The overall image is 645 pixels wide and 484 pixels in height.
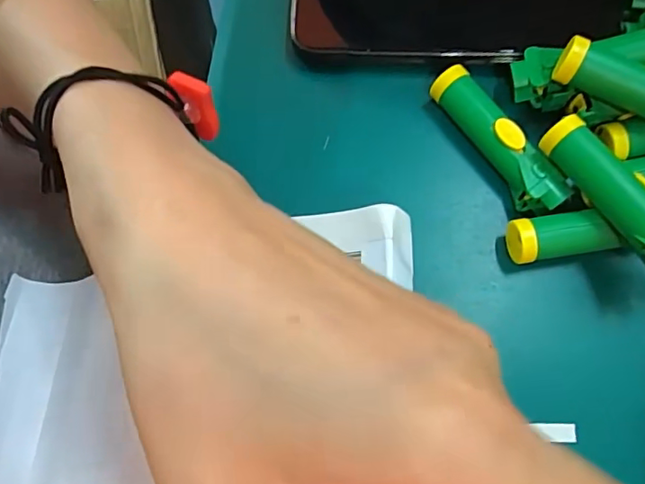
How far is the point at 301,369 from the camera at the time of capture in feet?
0.330

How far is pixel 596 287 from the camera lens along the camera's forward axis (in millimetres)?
254

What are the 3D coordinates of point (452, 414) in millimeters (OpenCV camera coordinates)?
(24, 32, 98)

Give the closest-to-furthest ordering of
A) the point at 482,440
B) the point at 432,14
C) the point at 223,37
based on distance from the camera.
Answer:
the point at 482,440 < the point at 223,37 < the point at 432,14

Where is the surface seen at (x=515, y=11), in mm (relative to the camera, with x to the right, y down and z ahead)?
(118, -140, 329)

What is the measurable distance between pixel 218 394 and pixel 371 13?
301 millimetres

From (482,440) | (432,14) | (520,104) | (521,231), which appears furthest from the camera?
(432,14)

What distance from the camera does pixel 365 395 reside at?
0.325ft

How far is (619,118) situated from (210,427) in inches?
9.26

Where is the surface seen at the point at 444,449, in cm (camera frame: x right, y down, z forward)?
(2.2, 3.8, 9.6)

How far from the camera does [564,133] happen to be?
0.739 ft

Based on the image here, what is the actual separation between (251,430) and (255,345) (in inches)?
0.62

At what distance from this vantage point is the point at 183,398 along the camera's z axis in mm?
101

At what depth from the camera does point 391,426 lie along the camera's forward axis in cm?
9.7

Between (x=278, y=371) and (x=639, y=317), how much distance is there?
21.5 centimetres

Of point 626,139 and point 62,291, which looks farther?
point 62,291

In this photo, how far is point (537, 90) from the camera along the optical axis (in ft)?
0.835

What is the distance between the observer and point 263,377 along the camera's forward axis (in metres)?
0.101

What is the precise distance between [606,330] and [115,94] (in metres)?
0.233

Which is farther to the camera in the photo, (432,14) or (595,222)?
(432,14)

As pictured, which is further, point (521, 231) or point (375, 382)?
point (521, 231)

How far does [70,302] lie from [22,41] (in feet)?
0.414

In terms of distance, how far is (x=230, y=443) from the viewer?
0.099 m
